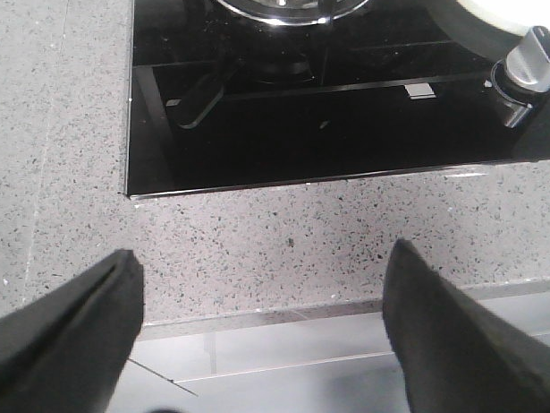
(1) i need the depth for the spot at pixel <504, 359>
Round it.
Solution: approx. 7 cm
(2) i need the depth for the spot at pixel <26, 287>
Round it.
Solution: approx. 28 cm
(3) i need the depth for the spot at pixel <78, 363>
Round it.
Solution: approx. 8 cm
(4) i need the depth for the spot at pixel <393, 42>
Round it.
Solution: approx. 37 cm
